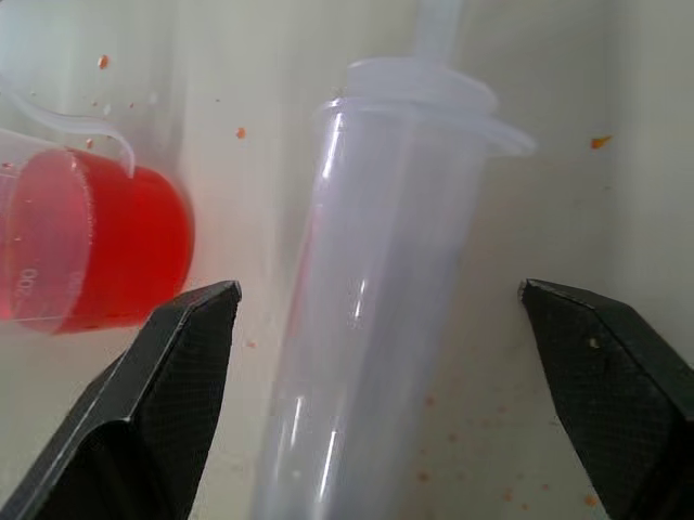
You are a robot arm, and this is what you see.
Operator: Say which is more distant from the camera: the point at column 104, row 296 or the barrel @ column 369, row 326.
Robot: the point at column 104, row 296
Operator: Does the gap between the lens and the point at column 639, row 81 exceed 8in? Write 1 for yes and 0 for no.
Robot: 0
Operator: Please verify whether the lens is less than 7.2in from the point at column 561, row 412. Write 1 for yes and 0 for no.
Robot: 1
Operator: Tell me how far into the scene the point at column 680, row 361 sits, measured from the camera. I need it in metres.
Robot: 0.063m
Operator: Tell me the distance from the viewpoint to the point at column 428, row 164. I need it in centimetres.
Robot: 8.8cm
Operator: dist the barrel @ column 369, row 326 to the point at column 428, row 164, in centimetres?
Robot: 3.6cm
